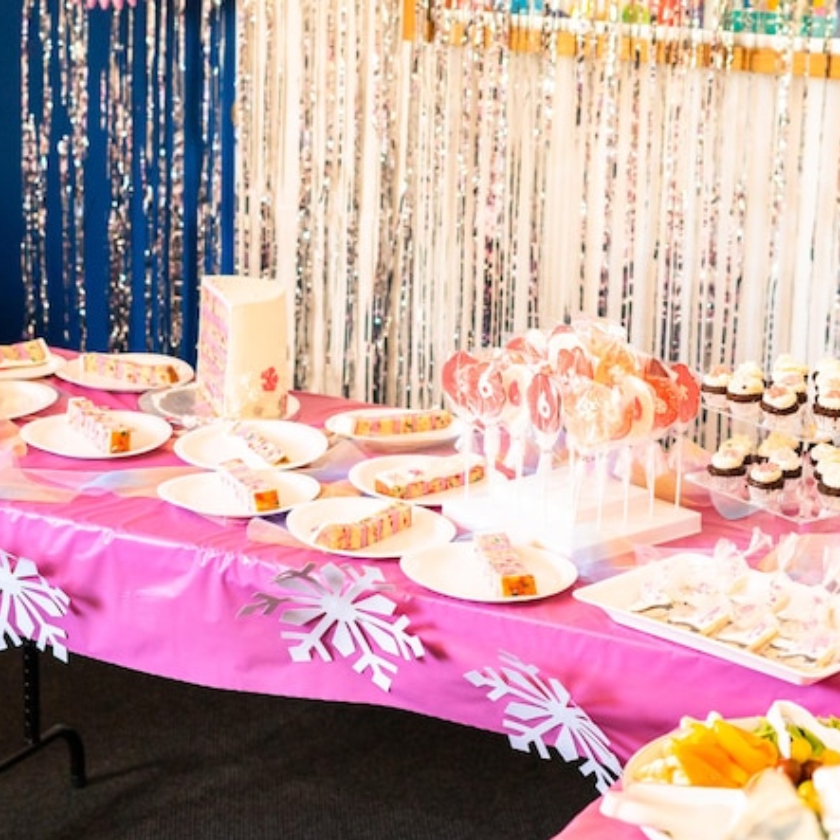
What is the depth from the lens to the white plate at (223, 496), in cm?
235.4
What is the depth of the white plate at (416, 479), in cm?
249.8
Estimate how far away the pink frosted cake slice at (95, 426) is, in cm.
256.8
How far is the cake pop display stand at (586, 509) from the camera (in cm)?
225.4
